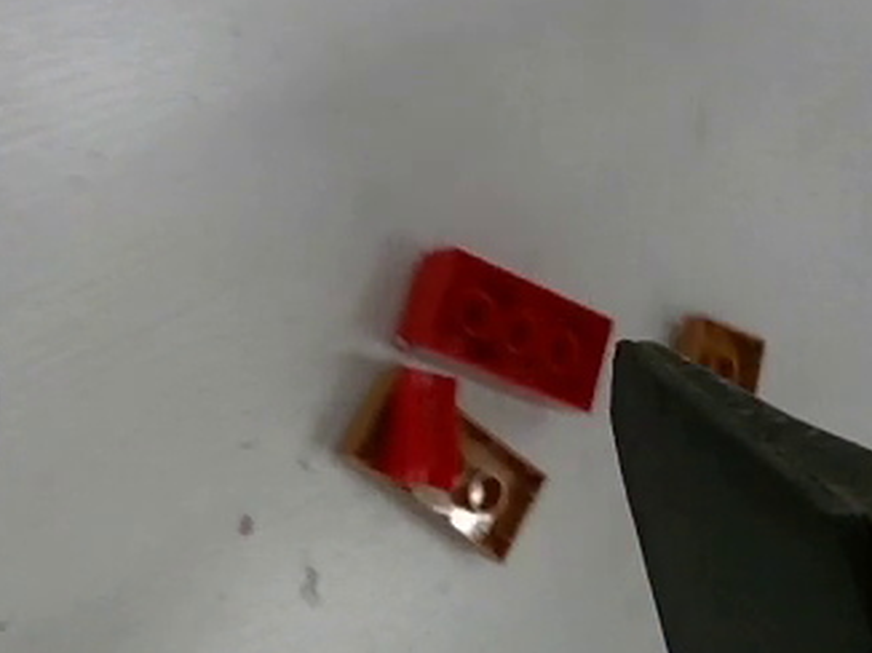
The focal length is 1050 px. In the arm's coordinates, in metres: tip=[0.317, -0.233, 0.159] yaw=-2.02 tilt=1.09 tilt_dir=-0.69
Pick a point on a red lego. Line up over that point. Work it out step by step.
Red lego: at (472, 314)
Going straight down, the gripper lands at: (89, 387)
Error right in the image ≈ 0.113 m
Error up in the image ≈ 0.021 m
Image right, in the arm's axes = (cos(yaw), sin(yaw)) = (cos(-2.02), sin(-2.02)) = (-0.434, -0.901)
Image up, in the arm's axes = (-sin(yaw), cos(yaw)) = (0.901, -0.434)
Move = error right × image right + error up × image up = 0.113 × (-0.434, -0.901) + 0.021 × (0.901, -0.434) = (-0.030, -0.111) m
Target = tip + move = (0.317, -0.233) + (-0.030, -0.111) = (0.287, -0.344) m
Length of the move = √((-0.030)² + (-0.111)²) = 0.115 m
Already lined up (within 0.02 m)? 0.115 ≥ 0.02, so no
